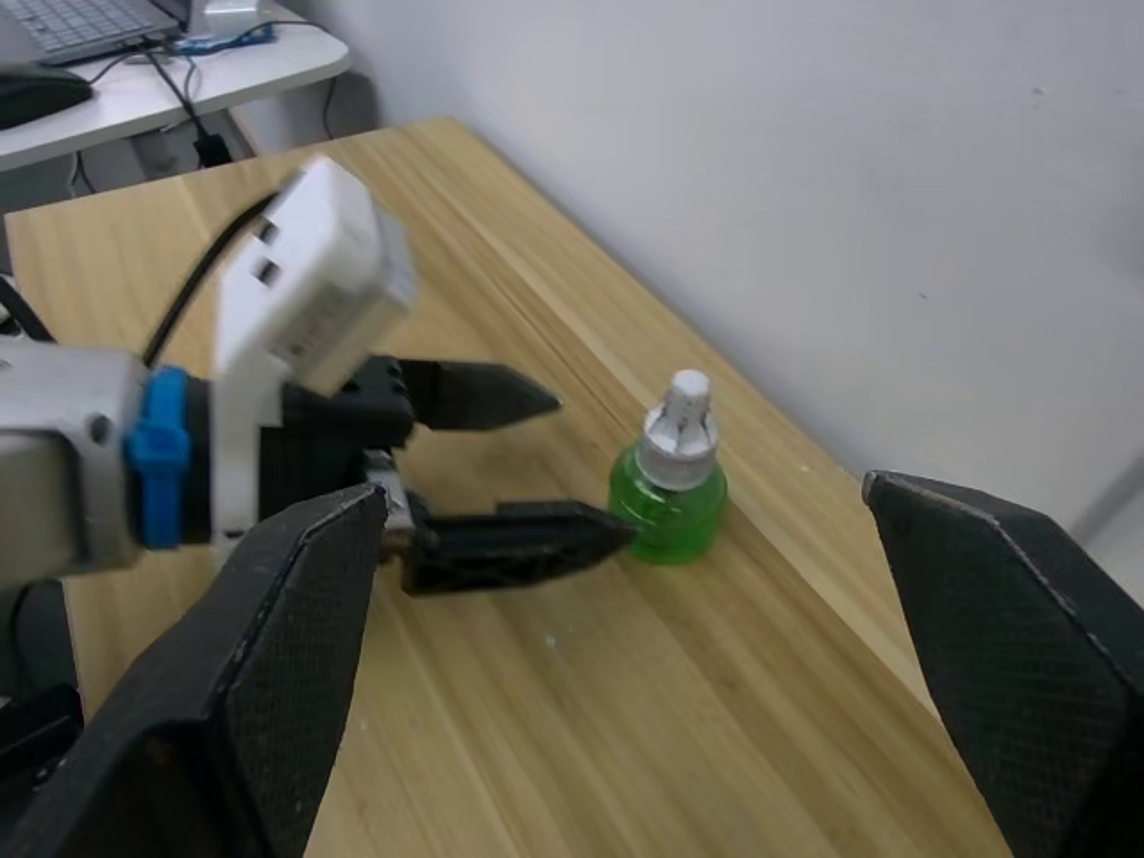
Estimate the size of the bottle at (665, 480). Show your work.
Actual size ≈ 5.7 cm
Opposite edges: (653, 409), (679, 562)
Apparent size = √((679 - 653)² + (562 - 409)²) = 155 px
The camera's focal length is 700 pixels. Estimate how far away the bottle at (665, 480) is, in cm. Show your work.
Depth = focal length × actual size / apparent size = 700 × 5.7 / 155 = 25.7 cm
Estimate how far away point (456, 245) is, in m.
0.40
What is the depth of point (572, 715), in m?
0.21
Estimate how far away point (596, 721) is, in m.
0.21
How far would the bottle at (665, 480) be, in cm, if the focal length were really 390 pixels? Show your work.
Depth = focal length × actual size / apparent size = 390 × 5.7 / 155 = 14.3 cm
